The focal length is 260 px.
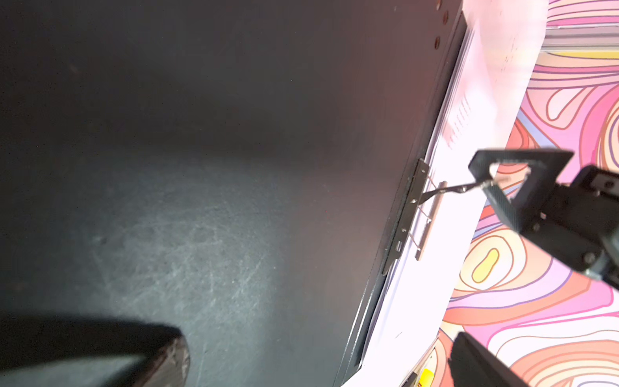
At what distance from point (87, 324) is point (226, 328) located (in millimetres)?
51

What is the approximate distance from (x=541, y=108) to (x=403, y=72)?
0.701m

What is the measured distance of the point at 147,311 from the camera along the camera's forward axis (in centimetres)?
8.2

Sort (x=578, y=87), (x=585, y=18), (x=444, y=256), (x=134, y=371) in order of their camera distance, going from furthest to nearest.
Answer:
(x=578, y=87)
(x=585, y=18)
(x=444, y=256)
(x=134, y=371)

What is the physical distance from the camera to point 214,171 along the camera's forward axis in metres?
0.085

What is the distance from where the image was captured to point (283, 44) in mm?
89

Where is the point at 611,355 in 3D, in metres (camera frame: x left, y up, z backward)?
(-0.614, -0.308, -0.511)

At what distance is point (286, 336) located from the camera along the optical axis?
0.145 meters

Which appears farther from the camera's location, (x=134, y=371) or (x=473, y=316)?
(x=473, y=316)

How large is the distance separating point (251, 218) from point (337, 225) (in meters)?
0.062

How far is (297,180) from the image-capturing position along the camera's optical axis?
114 mm

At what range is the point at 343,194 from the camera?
145mm

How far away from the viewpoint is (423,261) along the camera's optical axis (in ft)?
1.094

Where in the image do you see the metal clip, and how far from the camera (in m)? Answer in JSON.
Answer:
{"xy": [410, 211], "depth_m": 0.222}

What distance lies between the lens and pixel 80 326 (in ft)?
0.228

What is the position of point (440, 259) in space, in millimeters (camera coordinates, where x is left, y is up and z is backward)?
(-211, -99, -415)

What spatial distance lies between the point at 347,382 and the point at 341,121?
0.761 ft

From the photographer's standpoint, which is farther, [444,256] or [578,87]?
[578,87]
